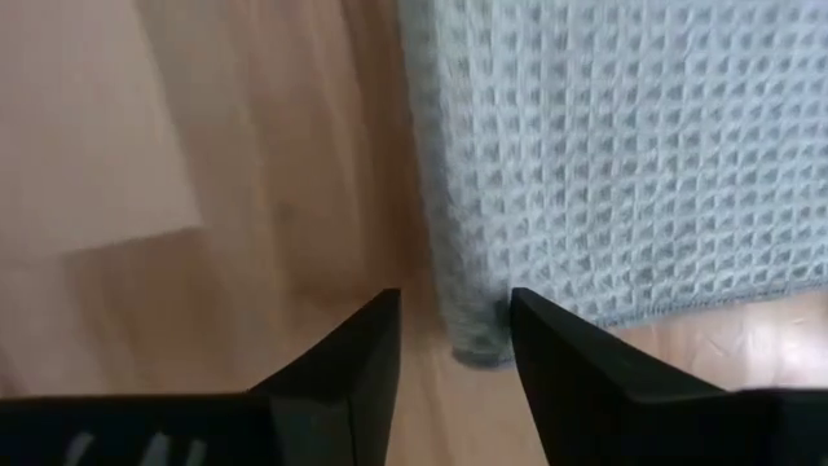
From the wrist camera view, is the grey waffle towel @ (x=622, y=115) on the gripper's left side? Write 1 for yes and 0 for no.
0

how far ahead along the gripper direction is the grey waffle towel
approx. 0.9 inches

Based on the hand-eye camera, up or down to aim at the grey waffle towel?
up

